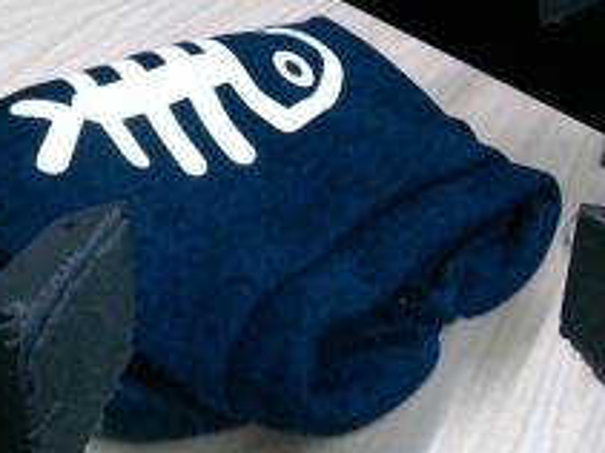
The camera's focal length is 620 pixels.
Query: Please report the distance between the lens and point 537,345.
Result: 0.251m.
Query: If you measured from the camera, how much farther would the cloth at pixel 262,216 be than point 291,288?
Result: 0.034m.
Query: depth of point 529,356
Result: 0.246m.
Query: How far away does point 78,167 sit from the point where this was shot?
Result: 0.191m.
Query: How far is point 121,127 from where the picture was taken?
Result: 0.215m.
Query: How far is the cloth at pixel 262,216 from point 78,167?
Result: 0.063m.
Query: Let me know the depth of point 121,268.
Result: 0.093m.
